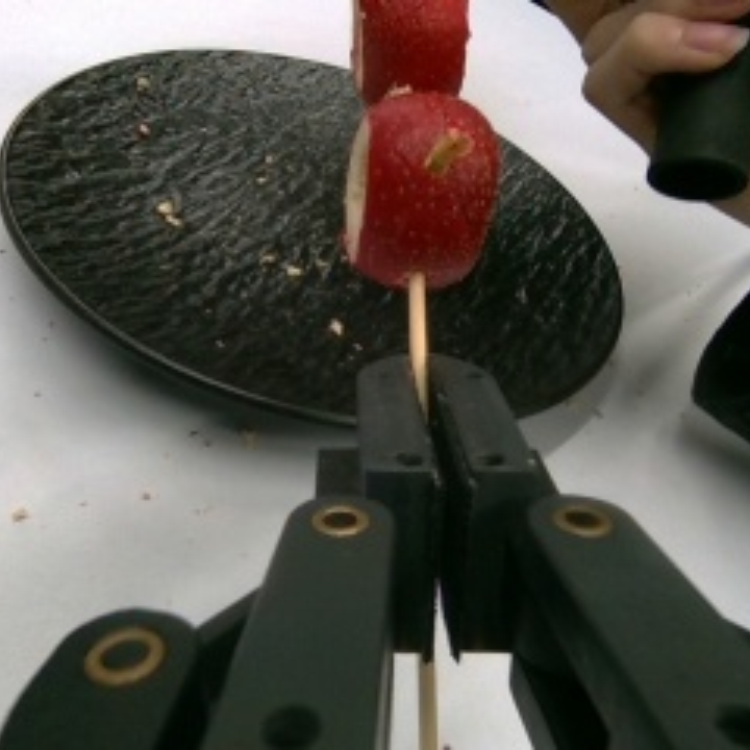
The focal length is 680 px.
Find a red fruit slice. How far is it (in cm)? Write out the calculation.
Pixel: (423, 173)
Opposite edges: (421, 95), (421, 273)
Size in pixels = 273 - 95 = 178 px
True size ≈ 2.7 cm
Distance from the camera = focal length * true size / size in pixels = 680 * 2.7 / 178 = 10.3 cm
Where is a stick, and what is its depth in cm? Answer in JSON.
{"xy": [423, 376], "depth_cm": 10.8}
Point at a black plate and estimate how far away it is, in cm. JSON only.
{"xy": [173, 157], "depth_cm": 23.9}
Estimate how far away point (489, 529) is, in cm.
7.7
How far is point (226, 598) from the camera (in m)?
0.15
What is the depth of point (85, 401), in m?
0.17
